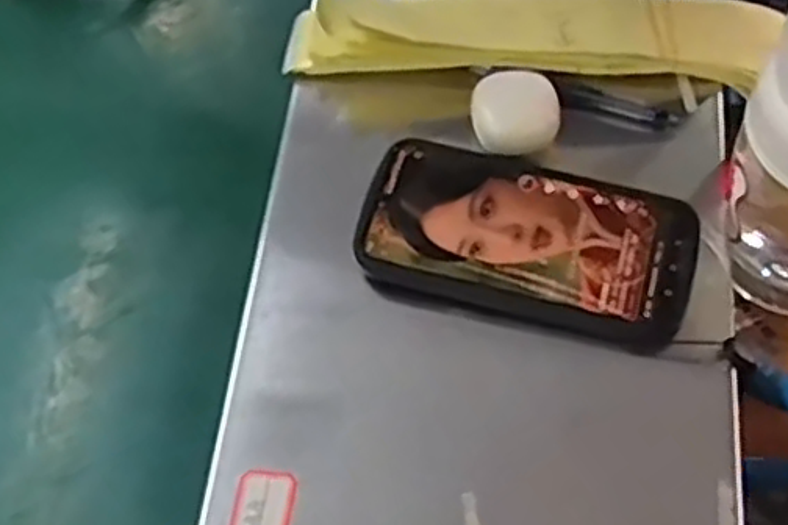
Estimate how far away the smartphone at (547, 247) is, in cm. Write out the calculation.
Edge pixels: (363, 202), (694, 282)
Actual size parallel to the image plane ≈ 17.6 cm
Size in the image = sqrt((694 - 363)^2 + (282 - 202)^2) = 341 px
Focal length ≈ 900 px
Depth = focal length * actual size / size in the image = 900 * 17.6 / 341 = 46.5 cm
